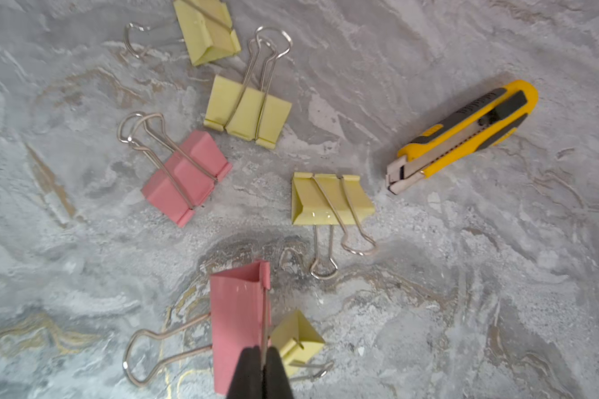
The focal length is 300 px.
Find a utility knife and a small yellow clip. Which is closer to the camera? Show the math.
Utility knife: pixel (463, 136), depth ≈ 23.3 cm
Small yellow clip: pixel (296, 339), depth ≈ 18.0 cm
Comparison: 18.0 < 23.3
Answer: small yellow clip
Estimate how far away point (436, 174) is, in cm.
24.6
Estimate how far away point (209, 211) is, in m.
0.204
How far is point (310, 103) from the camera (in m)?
0.226
